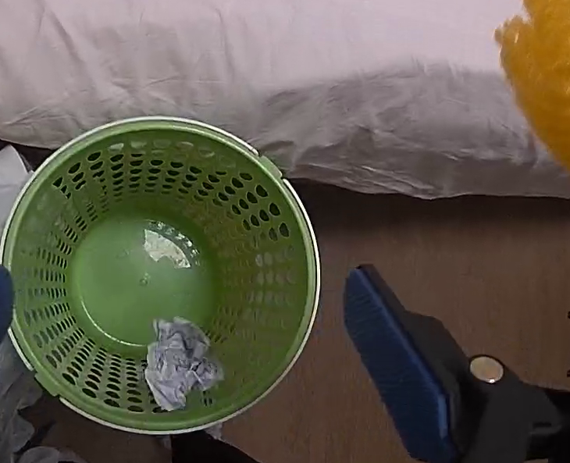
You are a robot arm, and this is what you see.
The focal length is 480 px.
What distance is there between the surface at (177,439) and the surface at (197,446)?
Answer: 8.2 cm
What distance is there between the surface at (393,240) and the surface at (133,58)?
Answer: 77.0 cm
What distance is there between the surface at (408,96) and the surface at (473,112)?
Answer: 11.3 cm
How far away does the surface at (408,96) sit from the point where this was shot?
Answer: 54.5 cm
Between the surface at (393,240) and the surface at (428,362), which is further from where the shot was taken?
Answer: the surface at (393,240)
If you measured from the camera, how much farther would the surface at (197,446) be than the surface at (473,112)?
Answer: 17.9 cm
